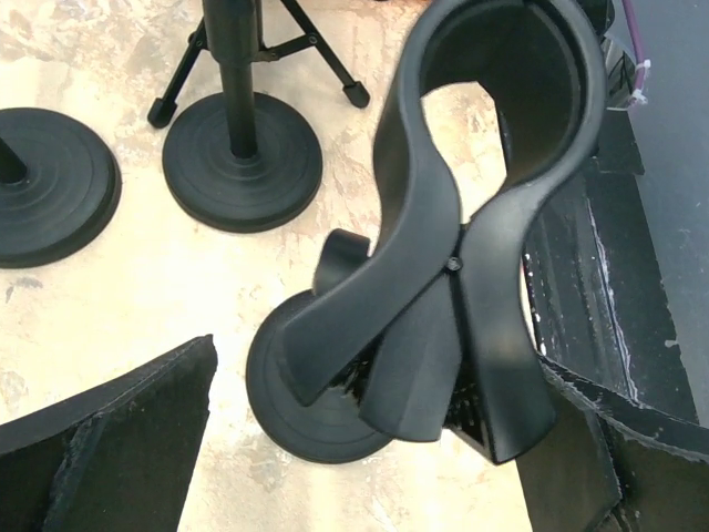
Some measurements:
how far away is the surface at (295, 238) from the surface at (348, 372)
Roughly 10.1 in
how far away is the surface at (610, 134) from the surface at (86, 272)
Roughly 16.6 in
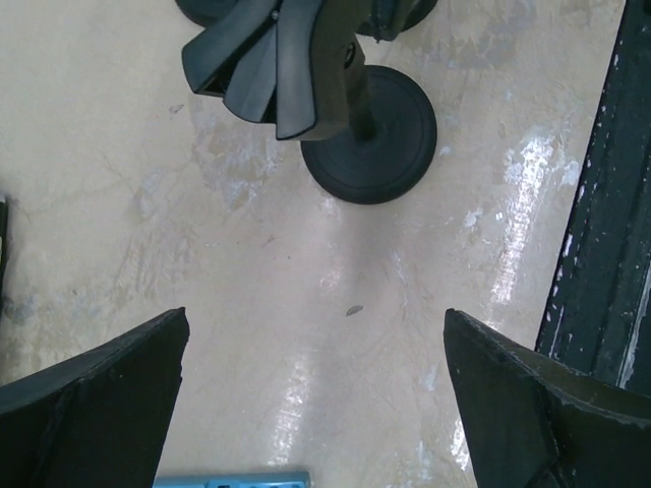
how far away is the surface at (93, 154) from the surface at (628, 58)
Roughly 18.3 in
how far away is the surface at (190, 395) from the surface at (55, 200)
Roughly 8.5 in
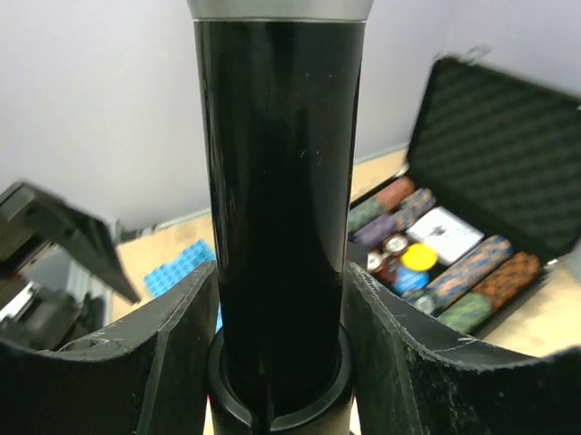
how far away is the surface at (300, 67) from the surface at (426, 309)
Roughly 21.2 in
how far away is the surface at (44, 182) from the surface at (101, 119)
Roughly 6.9 in
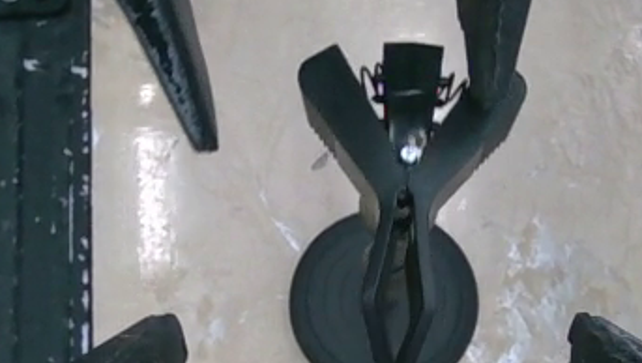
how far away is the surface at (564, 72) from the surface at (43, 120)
Roughly 12.9 in
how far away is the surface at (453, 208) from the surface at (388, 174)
Roughly 12.6 in
